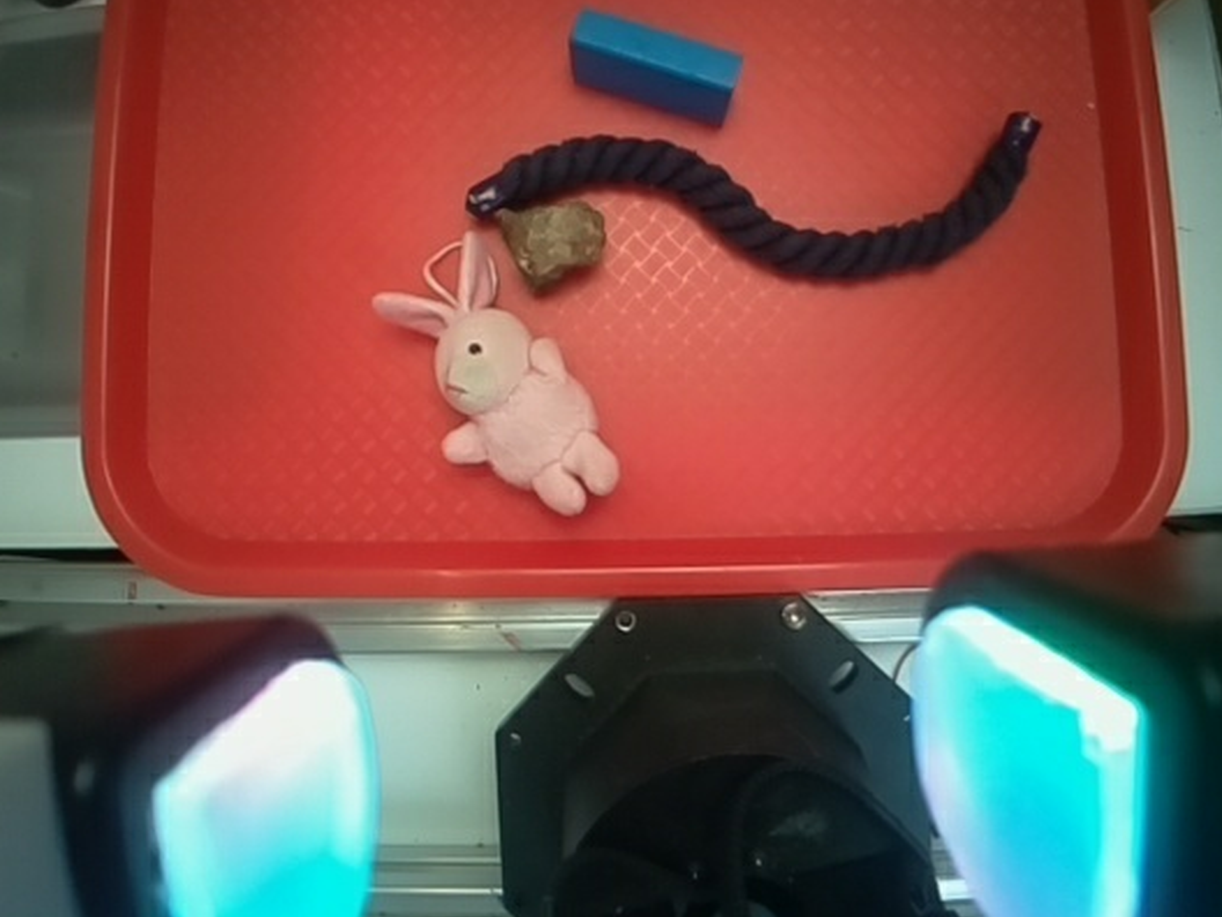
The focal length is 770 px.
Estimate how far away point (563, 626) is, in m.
0.281
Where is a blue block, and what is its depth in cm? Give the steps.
Pixel: (653, 68)
Edges: (570, 42), (732, 92)
Span in pixels = √((732 - 570)² + (92 - 42)²) = 170 px
Physical span ≈ 5.9 cm
Depth = focal length · physical span / span in pixels = 770 · 5.9 / 170 = 26.7 cm
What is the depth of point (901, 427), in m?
0.287
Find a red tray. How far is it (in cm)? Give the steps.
Pixel: (639, 566)
Edges: (93, 213), (1169, 213)
Span in pixels = 1169 - 93 = 1076 px
Physical span ≈ 40.6 cm
Depth = focal length · physical span / span in pixels = 770 · 40.6 / 1076 = 29.1 cm
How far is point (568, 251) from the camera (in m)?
0.268
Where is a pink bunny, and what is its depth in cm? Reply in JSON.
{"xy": [510, 385], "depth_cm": 25.4}
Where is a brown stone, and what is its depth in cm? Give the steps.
Pixel: (551, 244)
Edges: (514, 256), (601, 212)
Span in pixels = √((601 - 514)² + (256 - 212)²) = 97 px
Physical span ≈ 3.4 cm
Depth = focal length · physical span / span in pixels = 770 · 3.4 / 97 = 27.0 cm
